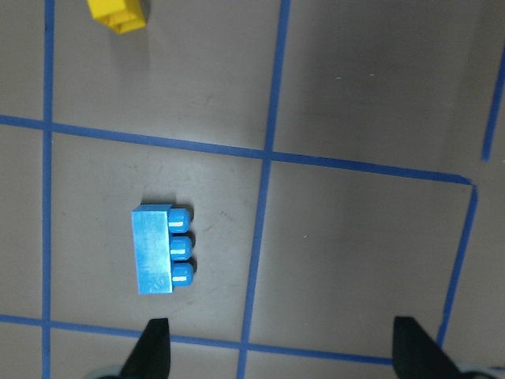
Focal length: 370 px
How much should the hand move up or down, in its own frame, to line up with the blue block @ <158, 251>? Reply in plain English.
The TCP, moving up or down in the gripper frame to center on the blue block @ <158, 251>, needs to go 3.3 cm down.

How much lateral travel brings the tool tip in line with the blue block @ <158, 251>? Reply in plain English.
The sideways correction needed to align the end effector with the blue block @ <158, 251> is 11.7 cm left.

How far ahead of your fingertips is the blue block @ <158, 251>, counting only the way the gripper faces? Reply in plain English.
The forward offset of the blue block @ <158, 251> from the gripper's fingertips along the tool axis is 22.8 cm.

